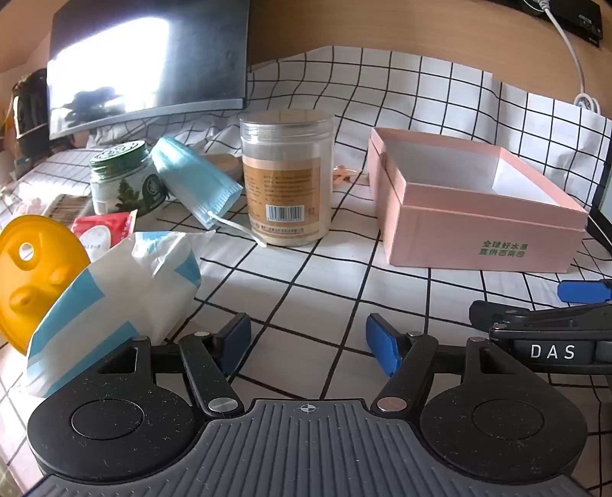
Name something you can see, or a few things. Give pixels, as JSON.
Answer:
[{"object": "white-and-blue soft tissue pack", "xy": [115, 294]}]

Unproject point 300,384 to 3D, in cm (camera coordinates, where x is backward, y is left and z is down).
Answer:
(-13.5, 0.3, 6.8)

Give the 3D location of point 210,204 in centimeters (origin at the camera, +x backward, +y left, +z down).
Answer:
(-24.2, 8.5, -4.2)

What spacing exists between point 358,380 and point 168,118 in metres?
0.57

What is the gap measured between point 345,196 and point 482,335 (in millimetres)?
203

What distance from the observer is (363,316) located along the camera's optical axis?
17.2cm

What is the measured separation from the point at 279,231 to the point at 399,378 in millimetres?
170

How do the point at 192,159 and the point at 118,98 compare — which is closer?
the point at 192,159

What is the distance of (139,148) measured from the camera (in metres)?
0.24

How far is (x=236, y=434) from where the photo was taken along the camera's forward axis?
1.97 inches

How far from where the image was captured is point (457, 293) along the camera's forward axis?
0.609ft

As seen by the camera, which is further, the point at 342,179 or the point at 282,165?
the point at 342,179

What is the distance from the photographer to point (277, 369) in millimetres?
142

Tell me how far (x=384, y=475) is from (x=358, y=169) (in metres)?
0.36

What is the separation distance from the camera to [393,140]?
33.2 centimetres

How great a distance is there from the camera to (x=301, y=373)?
14.0cm

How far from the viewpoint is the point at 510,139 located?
325mm

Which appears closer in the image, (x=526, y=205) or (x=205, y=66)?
(x=526, y=205)
